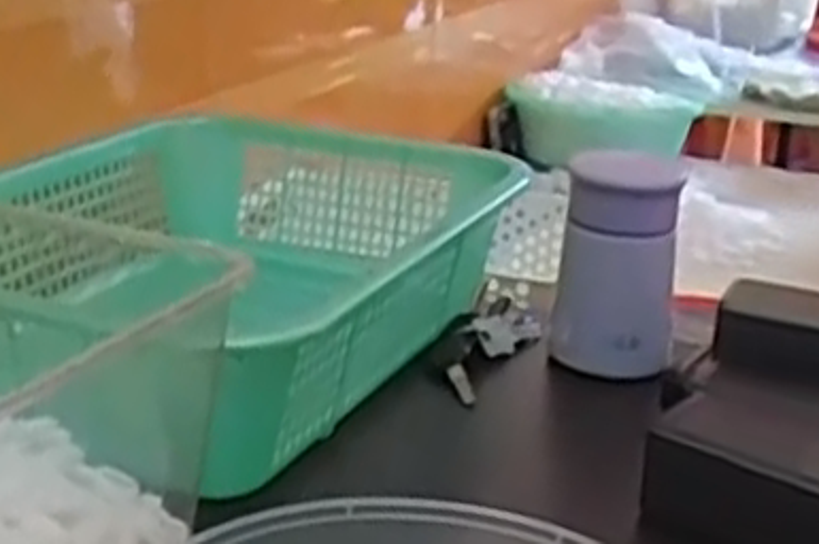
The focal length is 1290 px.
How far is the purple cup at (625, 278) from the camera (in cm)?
78.0
